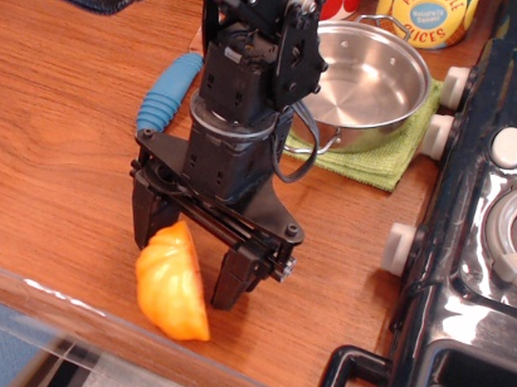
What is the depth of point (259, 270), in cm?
37.4
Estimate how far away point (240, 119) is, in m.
0.332
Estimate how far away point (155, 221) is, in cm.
41.6
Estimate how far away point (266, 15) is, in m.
0.283
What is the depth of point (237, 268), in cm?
36.9
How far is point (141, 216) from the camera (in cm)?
40.7
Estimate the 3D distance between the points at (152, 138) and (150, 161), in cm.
1.2
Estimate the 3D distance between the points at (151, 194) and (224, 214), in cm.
3.9
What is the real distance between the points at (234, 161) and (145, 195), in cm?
6.7
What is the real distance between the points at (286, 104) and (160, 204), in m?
0.109
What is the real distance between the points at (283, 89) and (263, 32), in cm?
3.7
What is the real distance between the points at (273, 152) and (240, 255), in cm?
5.3
